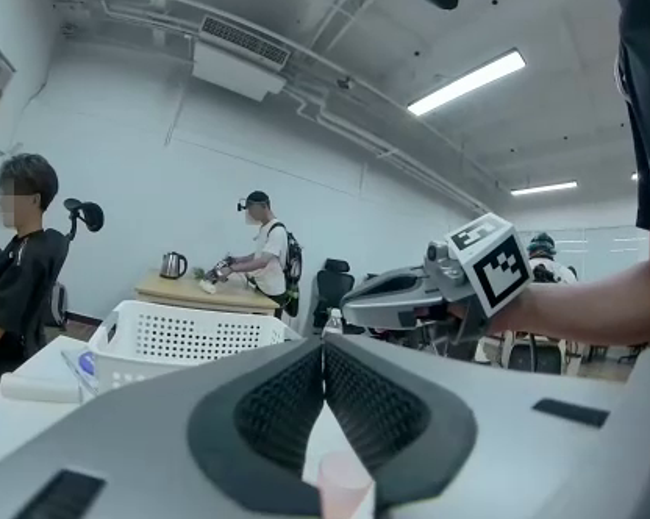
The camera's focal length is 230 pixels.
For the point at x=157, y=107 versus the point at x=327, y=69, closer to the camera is the point at x=157, y=107.
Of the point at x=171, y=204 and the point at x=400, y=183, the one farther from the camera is the point at x=400, y=183.
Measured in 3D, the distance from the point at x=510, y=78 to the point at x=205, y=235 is 432 cm.
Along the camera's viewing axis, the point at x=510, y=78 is 203 cm out.
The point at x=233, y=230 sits 263 cm from the camera.
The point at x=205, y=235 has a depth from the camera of 248 cm.
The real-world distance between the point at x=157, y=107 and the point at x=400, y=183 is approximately 382 cm.
